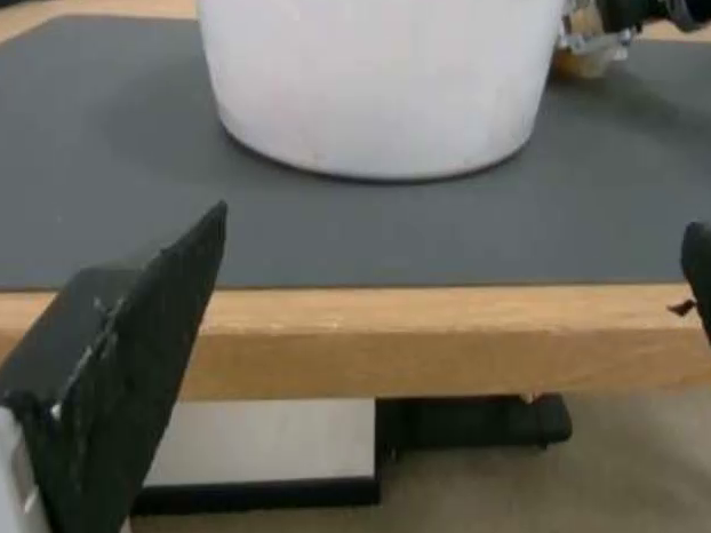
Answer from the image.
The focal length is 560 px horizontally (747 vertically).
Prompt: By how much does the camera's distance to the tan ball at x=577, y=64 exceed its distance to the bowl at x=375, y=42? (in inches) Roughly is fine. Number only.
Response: 7

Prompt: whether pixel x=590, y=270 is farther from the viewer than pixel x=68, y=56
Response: No

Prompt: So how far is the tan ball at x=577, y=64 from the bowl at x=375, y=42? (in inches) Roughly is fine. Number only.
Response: 10

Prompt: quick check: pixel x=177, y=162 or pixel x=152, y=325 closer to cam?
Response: pixel x=152, y=325

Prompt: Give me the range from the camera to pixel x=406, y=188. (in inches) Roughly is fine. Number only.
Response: 11

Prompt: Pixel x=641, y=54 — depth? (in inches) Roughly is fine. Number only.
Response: 20

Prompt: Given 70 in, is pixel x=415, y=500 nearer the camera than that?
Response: Yes

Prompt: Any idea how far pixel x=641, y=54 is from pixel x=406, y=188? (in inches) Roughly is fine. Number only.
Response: 14

